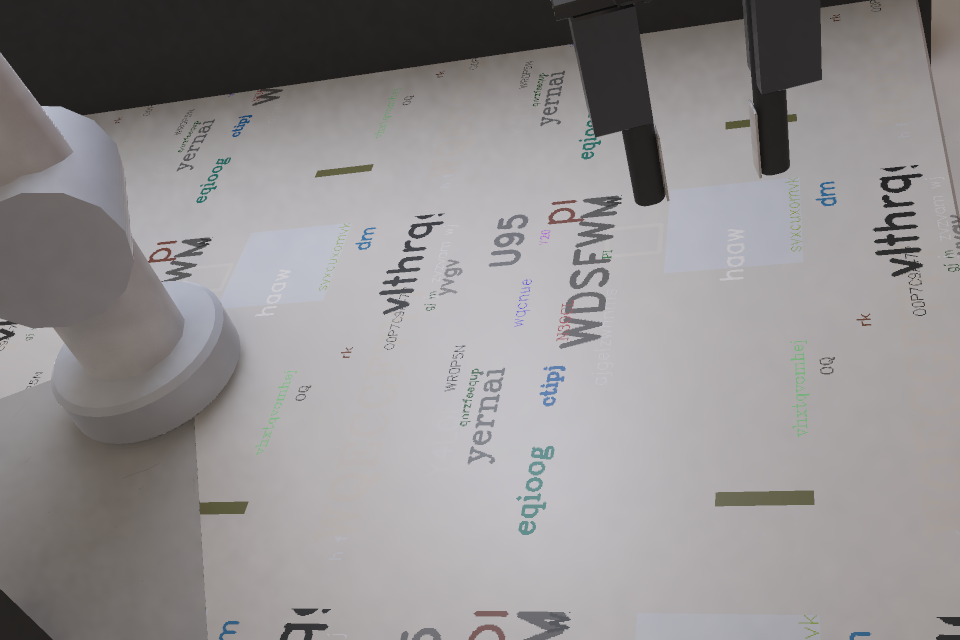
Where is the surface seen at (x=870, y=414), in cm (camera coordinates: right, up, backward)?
(20.3, -4.9, -57.7)

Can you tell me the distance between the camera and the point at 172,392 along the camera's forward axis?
690 mm

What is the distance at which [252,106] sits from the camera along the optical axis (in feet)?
3.217

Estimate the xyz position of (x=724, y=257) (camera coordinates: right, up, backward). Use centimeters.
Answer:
(15.1, 3.9, -68.8)

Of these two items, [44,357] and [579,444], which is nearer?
[579,444]

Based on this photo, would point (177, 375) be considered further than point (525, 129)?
No

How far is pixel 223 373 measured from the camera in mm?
719

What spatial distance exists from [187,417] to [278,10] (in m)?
0.396

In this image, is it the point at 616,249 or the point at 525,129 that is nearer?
the point at 616,249

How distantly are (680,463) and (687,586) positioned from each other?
74mm

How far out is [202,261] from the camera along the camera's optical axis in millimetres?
834

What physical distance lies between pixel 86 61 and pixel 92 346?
42.8 cm

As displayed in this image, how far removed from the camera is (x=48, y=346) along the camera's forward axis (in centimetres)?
81.0

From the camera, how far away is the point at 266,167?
903 mm

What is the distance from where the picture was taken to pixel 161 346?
2.305 feet

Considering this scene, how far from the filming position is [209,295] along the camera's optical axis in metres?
0.742

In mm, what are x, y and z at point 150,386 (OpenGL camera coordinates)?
(-205, -41, -692)

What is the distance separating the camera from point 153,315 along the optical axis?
0.693 metres

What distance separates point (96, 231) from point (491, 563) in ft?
0.927

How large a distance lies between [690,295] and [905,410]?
0.488 feet

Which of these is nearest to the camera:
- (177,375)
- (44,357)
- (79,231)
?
(79,231)

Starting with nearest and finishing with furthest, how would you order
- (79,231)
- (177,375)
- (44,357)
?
1. (79,231)
2. (177,375)
3. (44,357)

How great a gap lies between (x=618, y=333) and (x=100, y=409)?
0.323 m
